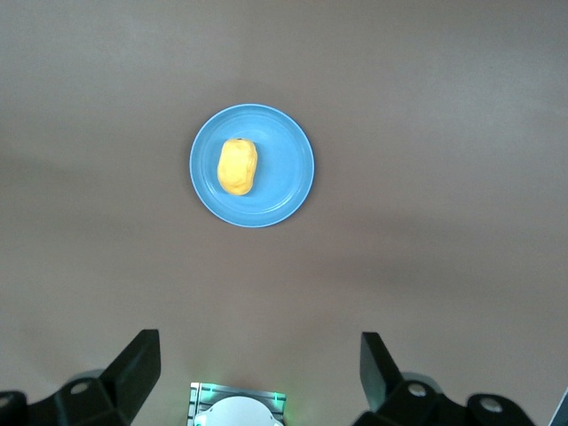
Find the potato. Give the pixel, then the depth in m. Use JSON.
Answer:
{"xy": [238, 167], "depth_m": 0.518}

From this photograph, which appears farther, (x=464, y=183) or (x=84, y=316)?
(x=84, y=316)

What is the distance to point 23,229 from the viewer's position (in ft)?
1.95

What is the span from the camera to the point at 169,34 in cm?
51.4

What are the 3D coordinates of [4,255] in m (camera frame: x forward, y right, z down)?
(0.607, -0.502, 0.073)

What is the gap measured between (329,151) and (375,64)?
0.490ft

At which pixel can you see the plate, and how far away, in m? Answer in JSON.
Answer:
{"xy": [286, 169], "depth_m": 0.567}

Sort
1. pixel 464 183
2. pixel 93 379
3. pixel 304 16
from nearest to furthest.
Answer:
pixel 93 379
pixel 304 16
pixel 464 183

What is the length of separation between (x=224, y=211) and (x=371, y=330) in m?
0.36

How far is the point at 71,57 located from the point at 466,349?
34.03 inches

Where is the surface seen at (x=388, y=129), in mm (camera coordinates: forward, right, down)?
(555, 165, -138)

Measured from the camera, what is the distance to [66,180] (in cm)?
57.2

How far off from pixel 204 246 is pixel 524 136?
569 millimetres

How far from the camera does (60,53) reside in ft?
1.70

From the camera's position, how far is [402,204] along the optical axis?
1.934ft

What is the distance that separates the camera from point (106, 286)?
2.055 ft

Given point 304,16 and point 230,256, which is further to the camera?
point 230,256

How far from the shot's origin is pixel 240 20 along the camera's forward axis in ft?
1.67

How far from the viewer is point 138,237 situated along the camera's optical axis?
601 mm
